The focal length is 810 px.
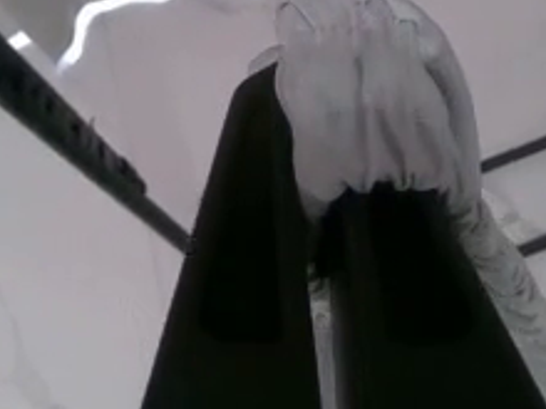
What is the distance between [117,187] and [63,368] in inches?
24.66

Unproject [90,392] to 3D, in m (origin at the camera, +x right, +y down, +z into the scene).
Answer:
(-0.292, 0.298, 1.313)

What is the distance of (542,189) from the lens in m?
1.24

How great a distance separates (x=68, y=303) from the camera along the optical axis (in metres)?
1.38

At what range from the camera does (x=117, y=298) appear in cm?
135.7

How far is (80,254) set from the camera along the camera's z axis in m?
1.40

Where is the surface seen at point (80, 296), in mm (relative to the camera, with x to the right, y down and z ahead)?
(-326, 153, 1376)

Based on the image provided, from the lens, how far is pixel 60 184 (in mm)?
1459

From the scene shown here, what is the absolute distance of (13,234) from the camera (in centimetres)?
145.2

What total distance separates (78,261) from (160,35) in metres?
0.46

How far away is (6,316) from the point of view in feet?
4.59

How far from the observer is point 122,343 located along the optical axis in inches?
52.23

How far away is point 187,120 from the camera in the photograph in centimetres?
144.1

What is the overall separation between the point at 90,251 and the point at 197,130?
0.924 feet

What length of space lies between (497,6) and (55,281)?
0.89m

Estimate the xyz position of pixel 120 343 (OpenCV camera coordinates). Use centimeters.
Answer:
(-24.8, 22.2, 132.8)
